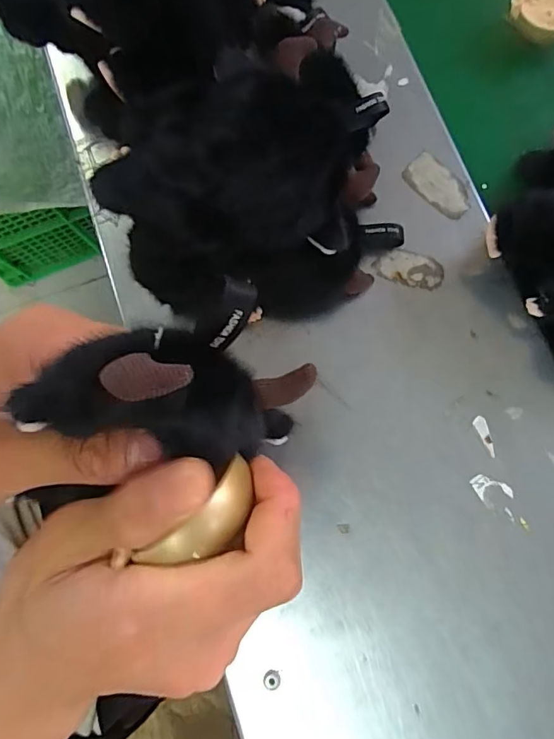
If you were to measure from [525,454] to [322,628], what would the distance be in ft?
0.49

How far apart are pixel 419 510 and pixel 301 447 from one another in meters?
0.07

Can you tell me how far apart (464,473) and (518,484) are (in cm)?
3.1

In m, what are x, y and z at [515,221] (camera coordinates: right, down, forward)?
(0.133, -0.082, 0.263)

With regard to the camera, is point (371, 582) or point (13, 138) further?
point (13, 138)

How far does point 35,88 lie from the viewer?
0.59 meters

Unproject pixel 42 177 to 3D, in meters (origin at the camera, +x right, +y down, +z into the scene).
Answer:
(-0.288, -0.239, 0.622)

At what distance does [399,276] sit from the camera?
302 millimetres

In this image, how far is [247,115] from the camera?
222 millimetres

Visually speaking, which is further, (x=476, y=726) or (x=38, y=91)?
(x=38, y=91)

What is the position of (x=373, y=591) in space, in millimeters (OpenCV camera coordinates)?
(54, 121, 272)

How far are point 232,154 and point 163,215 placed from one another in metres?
0.04

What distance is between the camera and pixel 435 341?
0.29 metres

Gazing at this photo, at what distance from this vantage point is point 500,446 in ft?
0.92

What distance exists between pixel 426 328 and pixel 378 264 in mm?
50

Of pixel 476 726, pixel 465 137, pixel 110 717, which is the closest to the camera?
pixel 476 726

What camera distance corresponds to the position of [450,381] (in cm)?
28.7

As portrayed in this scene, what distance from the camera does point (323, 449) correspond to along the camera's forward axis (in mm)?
285

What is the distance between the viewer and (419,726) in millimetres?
257

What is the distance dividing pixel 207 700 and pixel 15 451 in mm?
747

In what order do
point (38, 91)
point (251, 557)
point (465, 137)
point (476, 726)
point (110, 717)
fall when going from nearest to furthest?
1. point (251, 557)
2. point (476, 726)
3. point (465, 137)
4. point (110, 717)
5. point (38, 91)

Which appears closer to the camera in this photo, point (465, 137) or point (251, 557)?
point (251, 557)

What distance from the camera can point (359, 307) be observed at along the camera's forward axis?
298 mm
